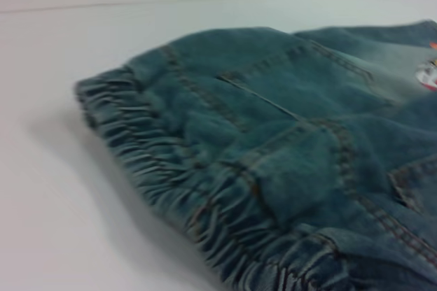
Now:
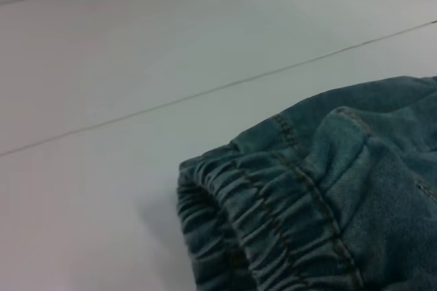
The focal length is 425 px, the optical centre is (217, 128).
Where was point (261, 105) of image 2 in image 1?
[135, 24]
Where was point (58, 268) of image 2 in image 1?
out of view
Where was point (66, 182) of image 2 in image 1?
out of view
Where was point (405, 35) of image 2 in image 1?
out of view
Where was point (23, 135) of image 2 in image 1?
out of view
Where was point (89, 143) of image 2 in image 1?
out of view
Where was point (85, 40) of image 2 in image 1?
out of view
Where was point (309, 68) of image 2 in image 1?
[187, 4]
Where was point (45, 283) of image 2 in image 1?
out of view
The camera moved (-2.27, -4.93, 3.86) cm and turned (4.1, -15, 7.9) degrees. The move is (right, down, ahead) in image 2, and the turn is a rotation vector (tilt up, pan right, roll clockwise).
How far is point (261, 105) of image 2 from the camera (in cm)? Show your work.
In image 1: (135, 24)
Lens distortion: small
Without the rotation = (135, 24) rotated by (-4.1, 15, -7.9) degrees = (236, 62)
Parallax in y = 62 - 105 = -43 px
Pixels from centre = 62 - 128 = -66 px
Depth = (focal length * move down - pixels from centre * move ahead) / parallax = (425 * (-4.93) - (-66) * 3.86) / (-43) = (-2095.25 - (-254.76)) / (-43) = -1840.49 / (-43) = 42.8 cm
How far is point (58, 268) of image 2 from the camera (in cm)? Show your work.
In image 1: out of view, so can't triangulate
Estimated depth ~ 28.2 cm
